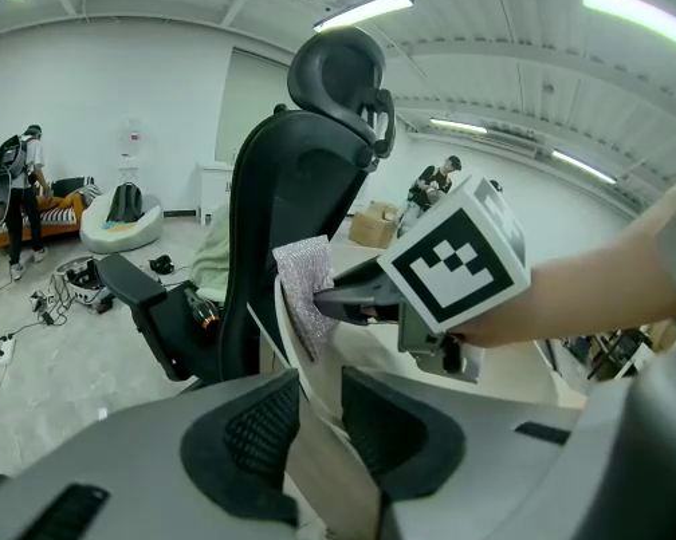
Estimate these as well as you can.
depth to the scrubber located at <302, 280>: 21.7cm
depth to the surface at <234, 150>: 254.8cm
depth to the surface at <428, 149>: 462.1cm
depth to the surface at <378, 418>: 7.3cm
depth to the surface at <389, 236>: 318.8cm
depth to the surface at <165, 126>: 170.2cm
